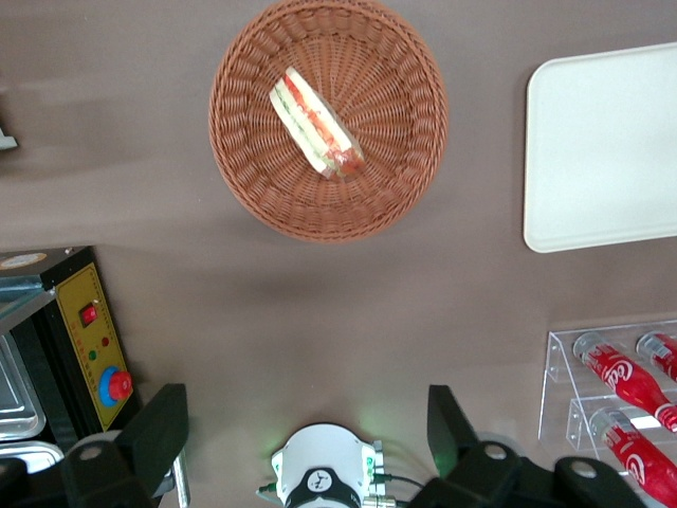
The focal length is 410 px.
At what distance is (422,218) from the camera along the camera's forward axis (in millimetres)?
603

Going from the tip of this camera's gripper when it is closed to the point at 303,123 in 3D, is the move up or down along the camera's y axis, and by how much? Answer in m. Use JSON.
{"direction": "up", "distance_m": 0.208}

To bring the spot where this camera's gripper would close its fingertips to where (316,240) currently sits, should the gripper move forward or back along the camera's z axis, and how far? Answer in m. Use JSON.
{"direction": "forward", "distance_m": 0.388}

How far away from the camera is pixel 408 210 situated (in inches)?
21.23

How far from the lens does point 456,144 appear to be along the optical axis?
0.568 metres

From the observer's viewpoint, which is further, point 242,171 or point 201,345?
point 201,345

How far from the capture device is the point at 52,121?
1.784 feet

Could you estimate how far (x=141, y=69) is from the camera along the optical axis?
52.5cm

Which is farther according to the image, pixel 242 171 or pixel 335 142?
pixel 242 171

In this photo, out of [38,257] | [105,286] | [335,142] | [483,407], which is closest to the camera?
[335,142]

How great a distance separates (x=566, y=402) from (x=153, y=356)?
2.359ft

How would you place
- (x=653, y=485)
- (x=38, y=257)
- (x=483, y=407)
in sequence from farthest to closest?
1. (x=483, y=407)
2. (x=38, y=257)
3. (x=653, y=485)

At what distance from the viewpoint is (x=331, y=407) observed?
718 millimetres

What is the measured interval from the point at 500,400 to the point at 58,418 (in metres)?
0.678

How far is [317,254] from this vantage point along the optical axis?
2.029 ft

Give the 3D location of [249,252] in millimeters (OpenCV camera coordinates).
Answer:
(-138, -11, 615)

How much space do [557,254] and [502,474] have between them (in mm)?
613

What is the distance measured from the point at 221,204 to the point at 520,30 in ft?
1.510

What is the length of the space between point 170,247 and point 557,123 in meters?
0.579

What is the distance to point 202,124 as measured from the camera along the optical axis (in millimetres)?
550

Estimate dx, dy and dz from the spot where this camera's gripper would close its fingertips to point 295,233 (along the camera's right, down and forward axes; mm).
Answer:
(-49, -87, 382)

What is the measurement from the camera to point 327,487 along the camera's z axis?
0.610 meters

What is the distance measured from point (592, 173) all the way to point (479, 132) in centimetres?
17.9

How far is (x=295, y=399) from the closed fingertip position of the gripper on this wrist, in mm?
583

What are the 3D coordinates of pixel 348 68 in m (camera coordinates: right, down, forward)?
(0.009, -0.242, 0.517)

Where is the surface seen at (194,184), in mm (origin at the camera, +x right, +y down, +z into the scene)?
(-208, -105, 577)
